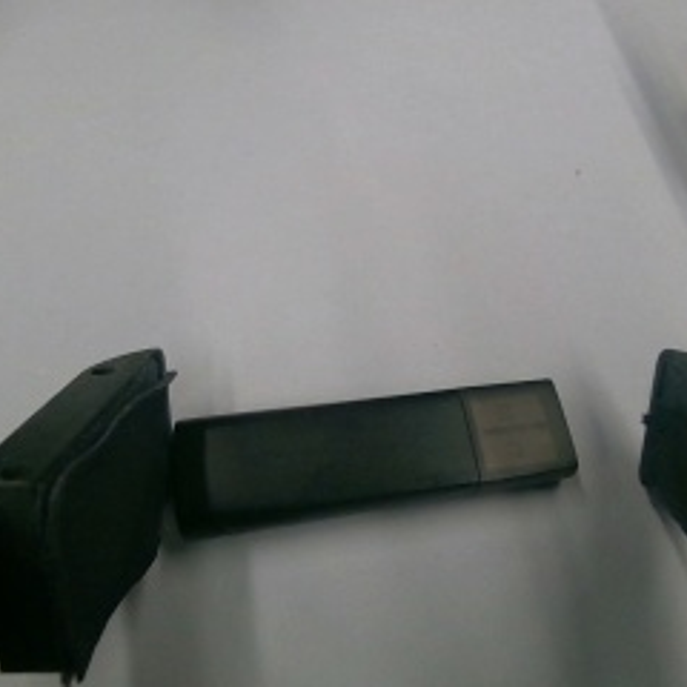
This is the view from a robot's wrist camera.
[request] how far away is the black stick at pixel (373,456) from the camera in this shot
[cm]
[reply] Roughly 9.4 centimeters.
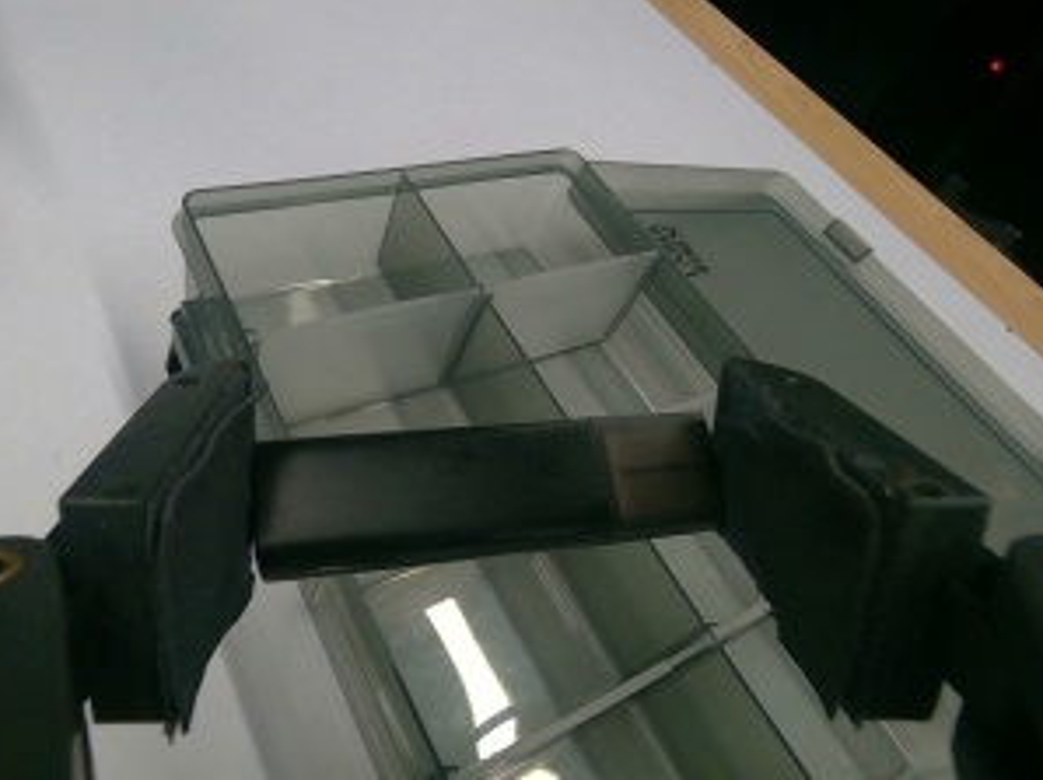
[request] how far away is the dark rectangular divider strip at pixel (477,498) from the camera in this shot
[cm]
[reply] Roughly 8.4 centimeters.
